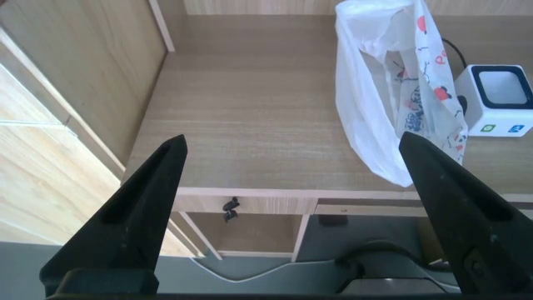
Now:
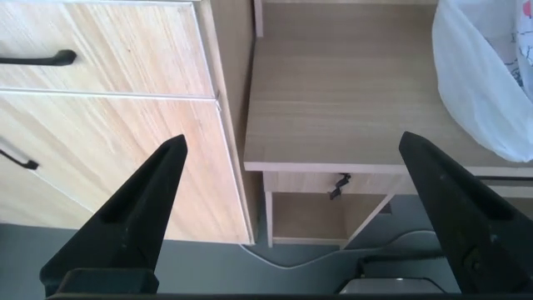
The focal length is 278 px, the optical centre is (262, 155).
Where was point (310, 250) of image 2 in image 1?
[262, 263]
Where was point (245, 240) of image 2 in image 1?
[189, 254]
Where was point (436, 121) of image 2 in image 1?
[333, 140]
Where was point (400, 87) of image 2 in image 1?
[305, 104]
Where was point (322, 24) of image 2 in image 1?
[242, 37]
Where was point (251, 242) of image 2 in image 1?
[199, 255]
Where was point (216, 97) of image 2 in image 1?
[63, 123]
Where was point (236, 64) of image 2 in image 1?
[110, 85]
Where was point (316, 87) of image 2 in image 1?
[216, 105]
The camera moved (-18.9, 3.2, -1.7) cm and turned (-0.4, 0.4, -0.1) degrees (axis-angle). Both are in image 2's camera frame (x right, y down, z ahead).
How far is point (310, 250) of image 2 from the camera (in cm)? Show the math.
Same point in image 1: (262, 263)
Lens distortion: small
Without the rotation = (262, 263) rotated by (0.4, -0.4, 0.1) degrees = (260, 261)
Parallax in x = 260 − 310 = -50 px
Pixels from centre = 260 − 262 = -2 px
Depth = (focal length × move right − pixels from centre × move ahead) / parallax = (278 × (-18.9) − (-2) × (-1.7)) / (-50) = (-5254.2 − 3.4) / (-50) = -5257.6 / (-50) = 105.2 cm
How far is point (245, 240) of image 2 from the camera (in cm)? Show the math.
Same point in image 1: (189, 254)
Lens distortion: small
Without the rotation = (189, 254) rotated by (0.4, -0.4, 0.1) degrees = (187, 252)
Parallax in x = 187 − 245 = -58 px
Pixels from centre = 187 − 262 = -75 px
Depth = (focal length × move right − pixels from centre × move ahead) / parallax = (278 × (-18.9) − (-75) × (-1.7)) / (-58) = (-5254.2 − 127.5) / (-58) = -5381.7 / (-58) = 92.8 cm
